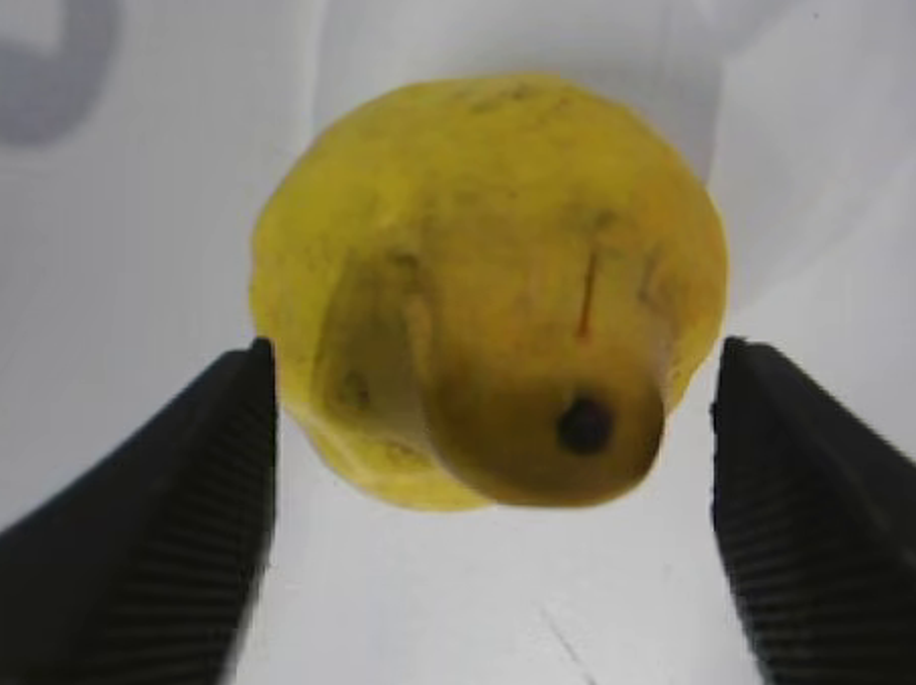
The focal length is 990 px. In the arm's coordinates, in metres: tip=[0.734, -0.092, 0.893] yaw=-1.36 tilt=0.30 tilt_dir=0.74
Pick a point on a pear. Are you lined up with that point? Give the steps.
Pear: at (486, 279)
Spot straight below the gripper: (490, 411)
Gap right in the image ~ -0.002 m
Gap up in the image ~ 0.016 m
Image right, in the arm's axes = (cos(yaw), sin(yaw)) = (cos(-1.36), sin(-1.36)) = (0.209, -0.978)
Image up, in the arm's axes = (-sin(yaw), cos(yaw)) = (0.978, 0.209)
Move = gap right * image right + gap up * image up = -0.002 * (0.209, -0.978) + 0.016 * (0.978, 0.209) = (0.015, 0.005) m
Target = tip + move = (0.734, -0.092) + (0.015, 0.005) = (0.749, -0.087) m
Length of the move = sqrt(0.015**2 + 0.005**2) = 0.016 m
Lined up (within 0.02 m)? 0.016 < 0.02, so yes
